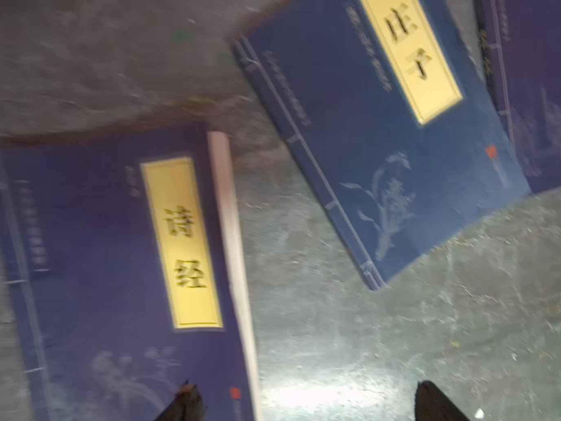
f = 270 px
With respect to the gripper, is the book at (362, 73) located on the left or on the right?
Right
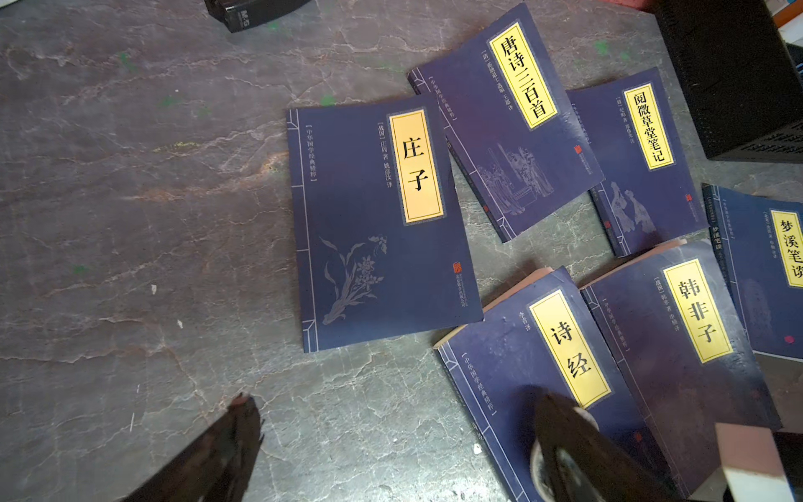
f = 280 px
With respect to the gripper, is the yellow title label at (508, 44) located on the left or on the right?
Right
